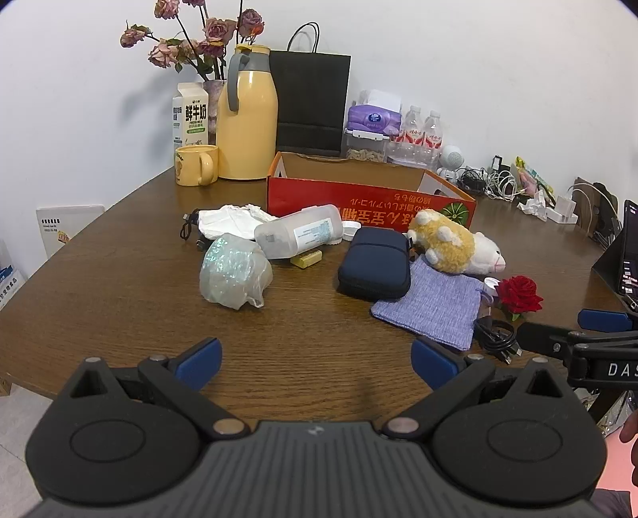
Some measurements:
From this vantage point, how far off is the surface at (484, 210) (cm)?
About 66 cm
Give the depth of the surface at (409, 188) relative to the camera. (Unit: cm)
About 63 cm
Need the farther of the surface at (166, 224) and the surface at (116, 130) from the camera.
The surface at (116, 130)
What distance separates the surface at (156, 202) from the camera (cm)?
About 48 cm
